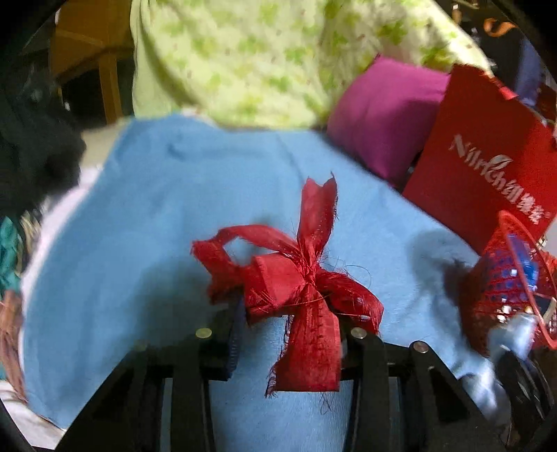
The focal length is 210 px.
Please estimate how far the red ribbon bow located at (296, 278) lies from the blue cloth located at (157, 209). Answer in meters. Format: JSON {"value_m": 0.319}
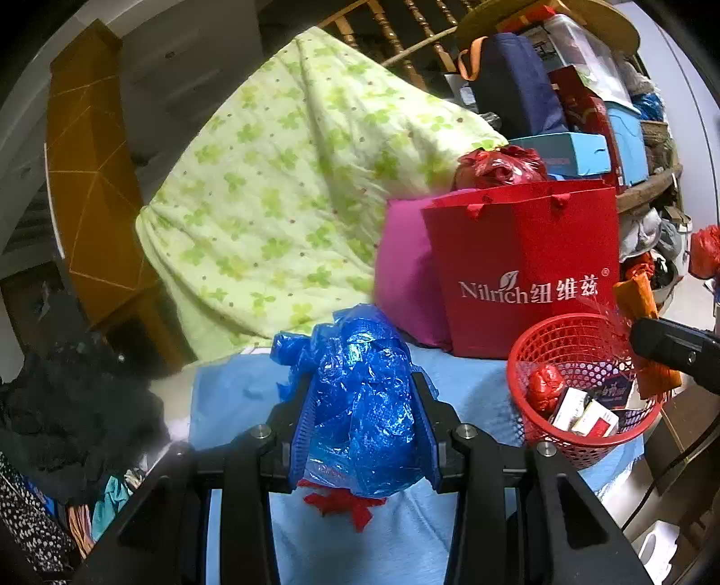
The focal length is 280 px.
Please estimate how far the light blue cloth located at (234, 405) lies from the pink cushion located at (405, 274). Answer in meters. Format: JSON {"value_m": 0.590}
